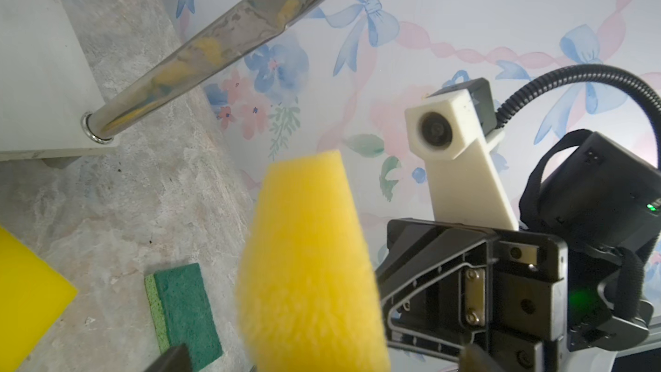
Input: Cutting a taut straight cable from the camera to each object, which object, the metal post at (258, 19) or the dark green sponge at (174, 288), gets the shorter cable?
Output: the metal post
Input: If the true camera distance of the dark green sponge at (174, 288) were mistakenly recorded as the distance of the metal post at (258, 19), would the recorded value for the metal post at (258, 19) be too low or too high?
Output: too high
